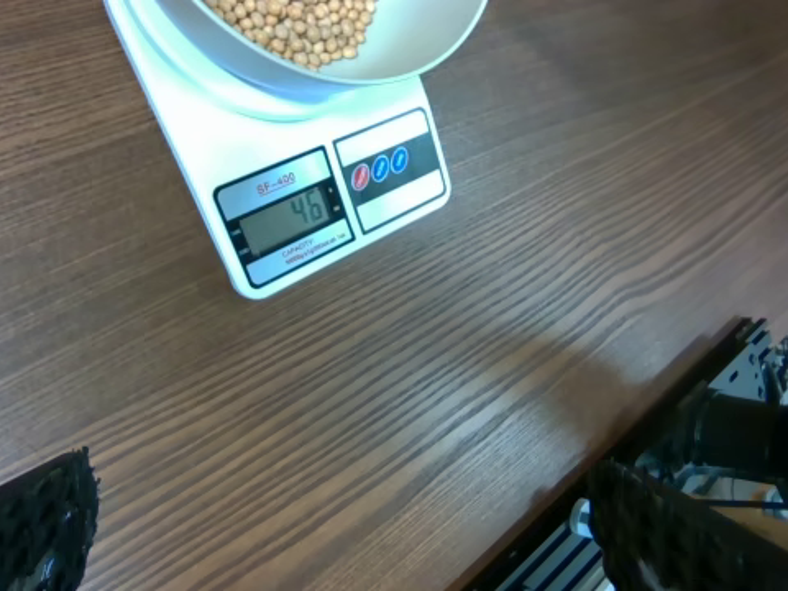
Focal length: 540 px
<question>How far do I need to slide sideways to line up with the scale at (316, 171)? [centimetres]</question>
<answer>Left 2.1 centimetres</answer>
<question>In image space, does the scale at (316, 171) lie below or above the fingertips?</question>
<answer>Above</answer>
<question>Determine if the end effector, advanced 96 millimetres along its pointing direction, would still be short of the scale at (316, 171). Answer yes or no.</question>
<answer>Yes</answer>
